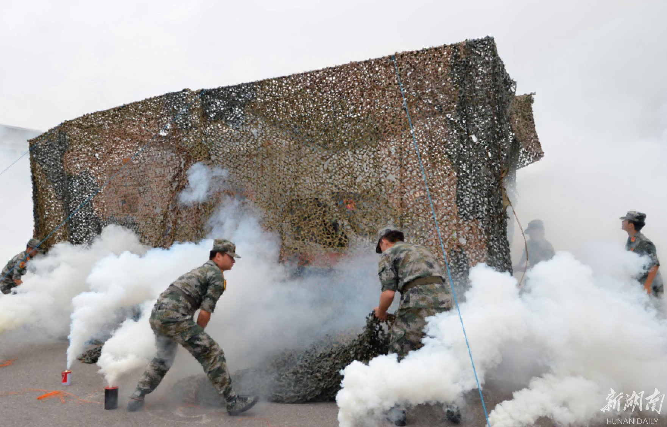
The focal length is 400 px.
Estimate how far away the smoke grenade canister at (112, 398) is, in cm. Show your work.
Opposite edges: (111, 387), (110, 409)
Actual size: about 19.1 cm
Size in pixels = sqrt((111 - 110)^2 + (409 - 387)^2) = 22 px
Distance = focal length * actual size / size in pixels = 400 * 19.1 / 22 = 347.3 cm
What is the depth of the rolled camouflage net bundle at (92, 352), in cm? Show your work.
Opposite edges: (101, 341), (84, 363)
Actual size: about 33.2 cm
Size in pixels = sqrt((101 - 84)^2 + (363 - 341)^2) = 28 px
Distance = focal length * actual size / size in pixels = 400 * 33.2 / 28 = 474.3 cm
